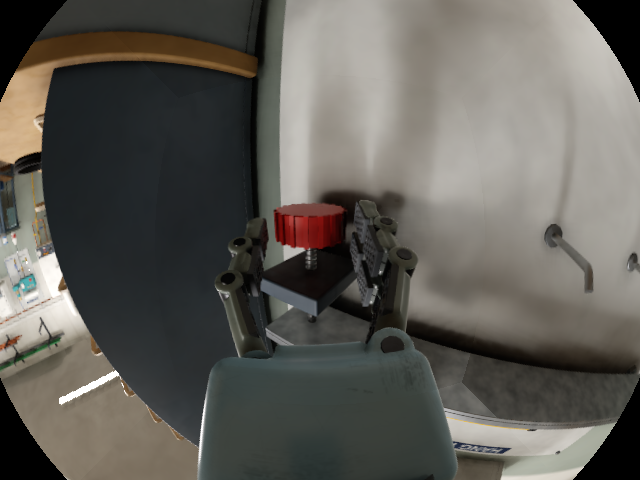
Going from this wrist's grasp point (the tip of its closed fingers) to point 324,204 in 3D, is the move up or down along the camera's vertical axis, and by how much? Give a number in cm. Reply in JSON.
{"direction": "up", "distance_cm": 2.5}

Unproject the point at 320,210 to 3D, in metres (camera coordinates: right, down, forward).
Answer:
(0.000, -0.021, 0.150)

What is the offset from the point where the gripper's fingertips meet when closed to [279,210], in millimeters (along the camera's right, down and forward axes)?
(-23, -17, 6)

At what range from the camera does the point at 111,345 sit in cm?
11.5

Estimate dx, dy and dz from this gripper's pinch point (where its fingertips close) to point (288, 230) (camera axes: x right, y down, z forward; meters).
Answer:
(-0.015, -0.002, -0.006)

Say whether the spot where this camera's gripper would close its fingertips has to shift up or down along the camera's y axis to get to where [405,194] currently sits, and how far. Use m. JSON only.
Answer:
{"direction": "up", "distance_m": 0.030}

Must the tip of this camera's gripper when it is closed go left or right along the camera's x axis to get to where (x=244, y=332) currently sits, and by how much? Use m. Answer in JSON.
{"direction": "left", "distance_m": 0.023}

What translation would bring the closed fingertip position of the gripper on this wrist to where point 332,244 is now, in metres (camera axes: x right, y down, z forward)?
(0.015, 0.008, -0.003)

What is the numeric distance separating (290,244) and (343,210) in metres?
0.04

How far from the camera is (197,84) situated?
5.84 inches

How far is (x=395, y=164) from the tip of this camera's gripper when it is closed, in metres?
0.08

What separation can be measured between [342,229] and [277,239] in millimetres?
47

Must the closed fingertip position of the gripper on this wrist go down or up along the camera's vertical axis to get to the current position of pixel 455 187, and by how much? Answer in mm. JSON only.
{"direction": "up", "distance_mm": 33}

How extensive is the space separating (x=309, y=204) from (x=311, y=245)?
4.9cm

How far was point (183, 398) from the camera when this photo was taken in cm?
18.6

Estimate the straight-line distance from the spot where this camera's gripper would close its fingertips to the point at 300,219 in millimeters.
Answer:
16

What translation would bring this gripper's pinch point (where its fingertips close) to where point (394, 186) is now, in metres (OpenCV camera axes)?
(0.065, -0.037, 0.007)

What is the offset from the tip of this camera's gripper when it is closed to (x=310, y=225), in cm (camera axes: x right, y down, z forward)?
(0.0, -0.5, -1.1)

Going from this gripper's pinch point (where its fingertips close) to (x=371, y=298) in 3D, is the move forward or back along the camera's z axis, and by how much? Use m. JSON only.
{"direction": "back", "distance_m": 0.025}

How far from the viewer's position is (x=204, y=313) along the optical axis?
0.22 m
